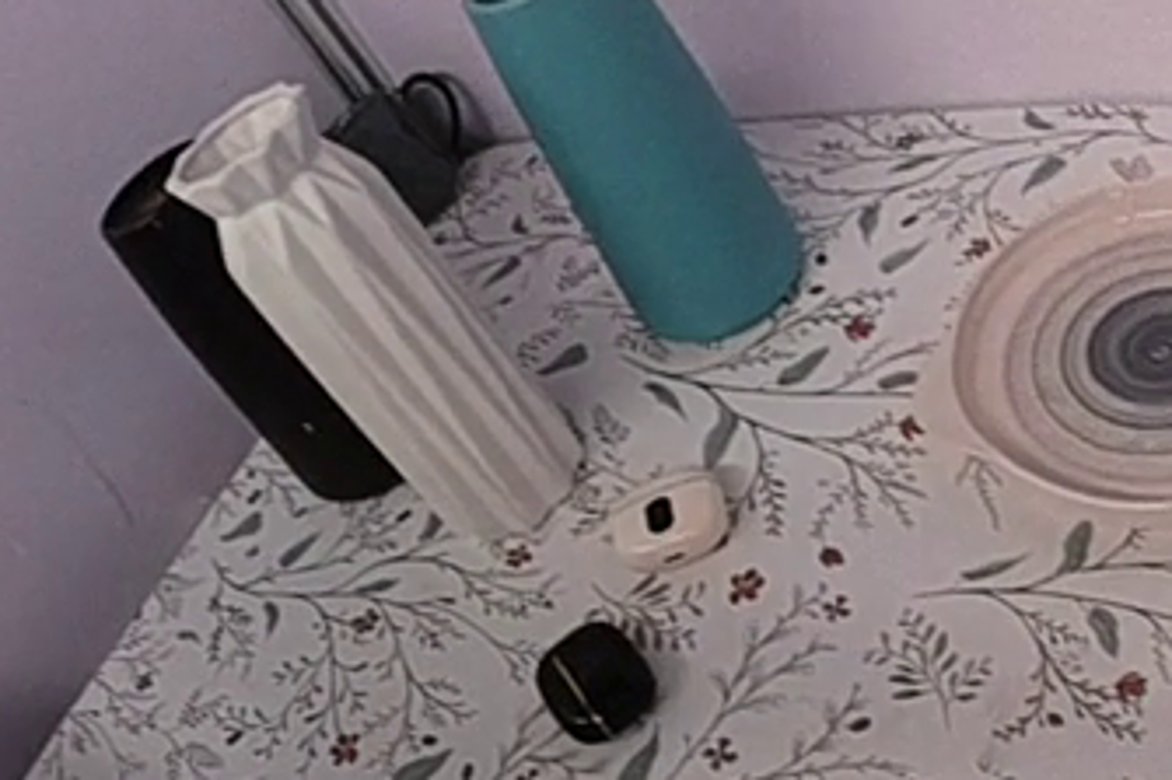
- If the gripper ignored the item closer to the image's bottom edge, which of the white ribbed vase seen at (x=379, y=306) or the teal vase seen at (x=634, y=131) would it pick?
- The teal vase
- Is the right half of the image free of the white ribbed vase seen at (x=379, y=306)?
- Yes
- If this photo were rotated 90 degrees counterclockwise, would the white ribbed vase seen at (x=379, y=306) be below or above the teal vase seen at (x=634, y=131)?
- Below
